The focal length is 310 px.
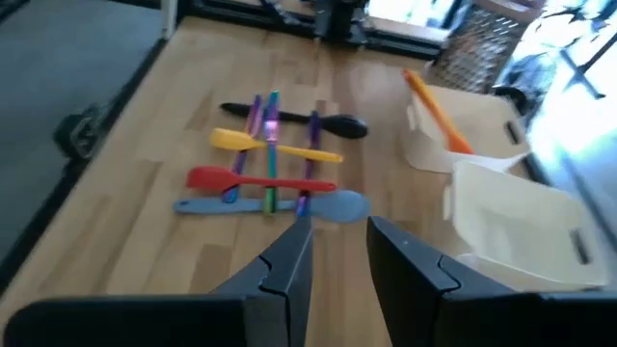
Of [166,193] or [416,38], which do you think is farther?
[416,38]

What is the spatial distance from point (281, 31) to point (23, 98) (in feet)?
5.363

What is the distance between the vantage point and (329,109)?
599 millimetres

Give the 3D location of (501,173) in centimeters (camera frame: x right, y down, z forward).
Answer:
(27.3, 0.1, 45.1)

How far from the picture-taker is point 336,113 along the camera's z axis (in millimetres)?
595

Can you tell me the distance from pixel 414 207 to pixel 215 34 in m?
0.558

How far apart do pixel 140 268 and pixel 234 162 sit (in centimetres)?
19.3

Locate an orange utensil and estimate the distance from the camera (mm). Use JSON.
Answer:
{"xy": [439, 120], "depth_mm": 541}

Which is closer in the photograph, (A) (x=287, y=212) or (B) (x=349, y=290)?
(B) (x=349, y=290)

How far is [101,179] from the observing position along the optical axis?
0.426m

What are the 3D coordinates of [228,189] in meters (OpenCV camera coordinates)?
(-0.118, 0.023, 0.433)

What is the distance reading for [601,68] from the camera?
9.757ft

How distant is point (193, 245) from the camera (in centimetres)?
39.3

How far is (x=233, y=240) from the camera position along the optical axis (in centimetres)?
40.7

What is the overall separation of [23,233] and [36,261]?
44 millimetres

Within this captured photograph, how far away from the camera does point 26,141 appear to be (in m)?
1.426

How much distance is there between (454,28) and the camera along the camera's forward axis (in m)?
0.626
